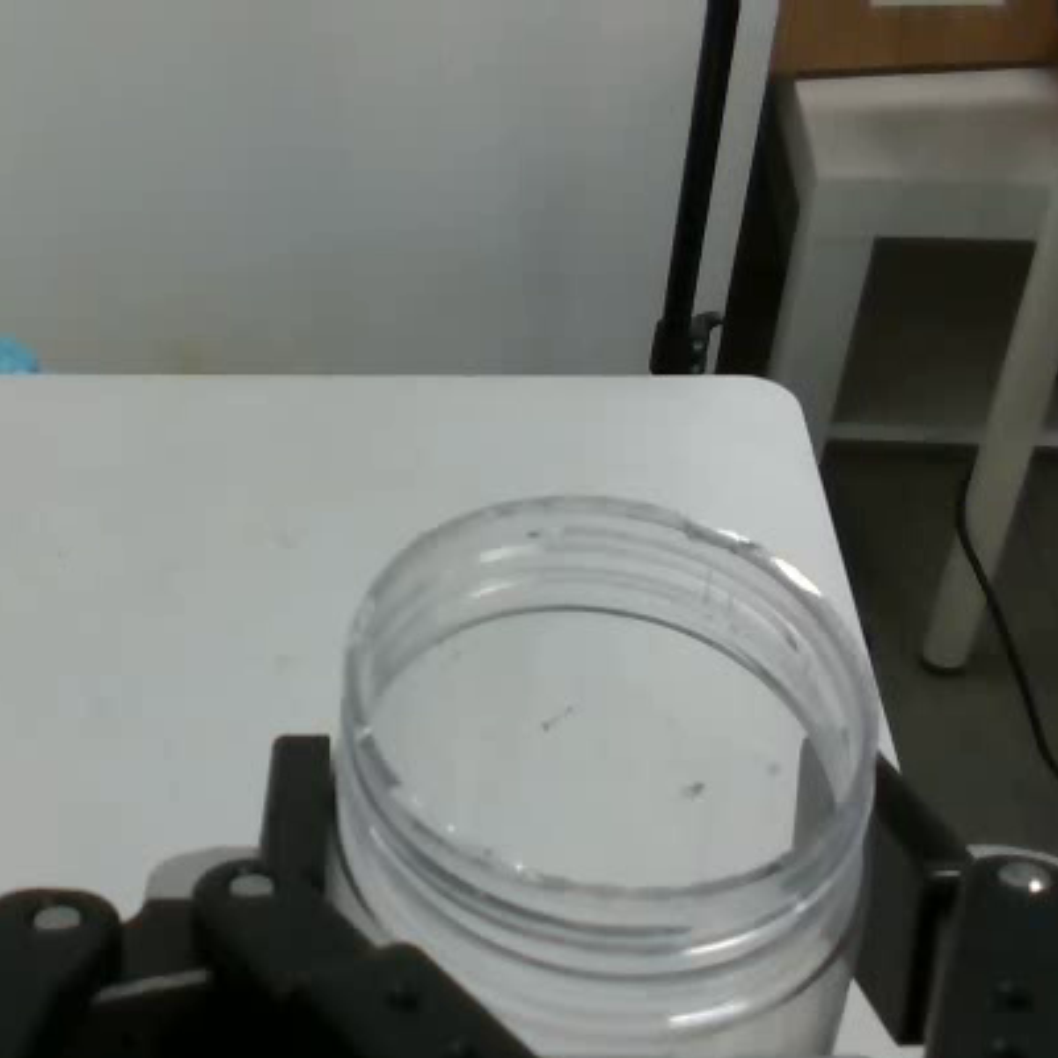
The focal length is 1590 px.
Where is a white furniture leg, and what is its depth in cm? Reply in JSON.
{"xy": [829, 265], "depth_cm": 125.5}
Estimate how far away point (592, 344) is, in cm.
134.3
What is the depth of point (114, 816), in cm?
67.8
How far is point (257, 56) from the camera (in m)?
1.176
